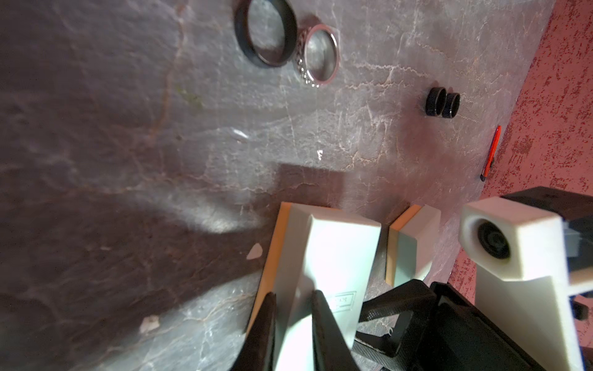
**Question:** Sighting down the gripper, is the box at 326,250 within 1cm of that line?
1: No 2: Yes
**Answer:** 1

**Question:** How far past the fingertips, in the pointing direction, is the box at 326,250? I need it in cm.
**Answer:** 0.8cm

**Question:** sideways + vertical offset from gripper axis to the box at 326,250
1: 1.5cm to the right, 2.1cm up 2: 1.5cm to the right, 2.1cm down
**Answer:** 1

